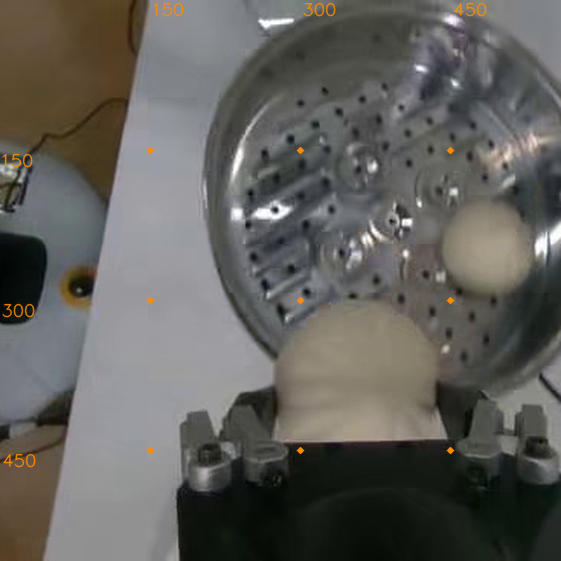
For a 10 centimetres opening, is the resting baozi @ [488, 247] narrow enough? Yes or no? yes
